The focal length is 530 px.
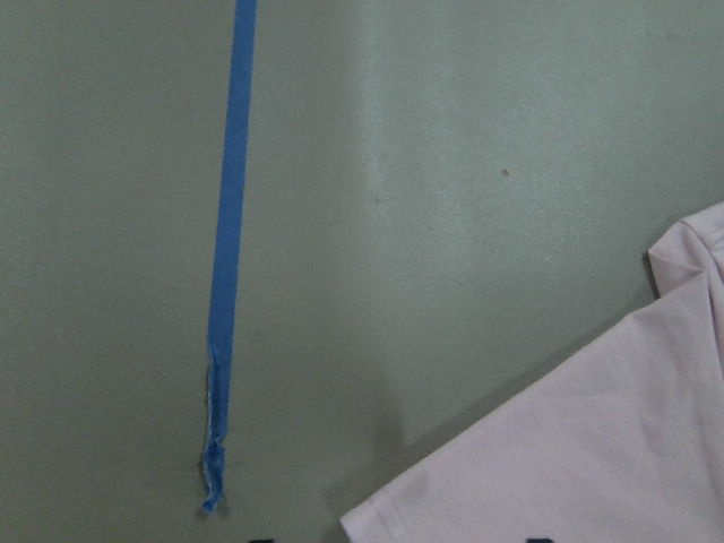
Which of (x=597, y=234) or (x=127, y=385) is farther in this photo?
(x=597, y=234)

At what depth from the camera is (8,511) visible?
184 millimetres

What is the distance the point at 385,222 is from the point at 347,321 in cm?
4.7

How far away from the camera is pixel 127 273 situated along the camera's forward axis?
0.693 feet

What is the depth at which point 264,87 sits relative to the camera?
24.0cm

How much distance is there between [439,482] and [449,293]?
0.075 m

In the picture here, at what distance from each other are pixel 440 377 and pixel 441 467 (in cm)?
3.4

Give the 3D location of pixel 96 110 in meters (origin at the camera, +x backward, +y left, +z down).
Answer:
(-0.229, 0.116, -0.072)

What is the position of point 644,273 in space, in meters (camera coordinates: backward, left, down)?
(-0.235, -0.126, -0.001)

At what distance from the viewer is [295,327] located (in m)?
0.212

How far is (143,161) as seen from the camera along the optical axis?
22.5 cm

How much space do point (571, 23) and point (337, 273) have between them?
18.0 centimetres

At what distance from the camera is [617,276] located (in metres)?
0.233

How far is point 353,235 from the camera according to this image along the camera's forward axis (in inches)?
8.87

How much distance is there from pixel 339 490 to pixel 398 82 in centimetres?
18.1

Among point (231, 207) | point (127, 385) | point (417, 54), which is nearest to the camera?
point (127, 385)

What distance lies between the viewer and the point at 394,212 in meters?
0.230

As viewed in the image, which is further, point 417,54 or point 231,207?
point 417,54

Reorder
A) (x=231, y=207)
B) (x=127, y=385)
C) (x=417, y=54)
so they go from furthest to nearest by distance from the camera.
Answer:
(x=417, y=54) > (x=231, y=207) > (x=127, y=385)

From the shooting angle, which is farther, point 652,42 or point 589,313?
point 652,42

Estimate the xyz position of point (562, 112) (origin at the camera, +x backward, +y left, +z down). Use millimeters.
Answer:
(-253, -96, -78)

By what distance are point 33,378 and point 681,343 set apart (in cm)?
26.3

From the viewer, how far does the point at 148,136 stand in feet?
0.749
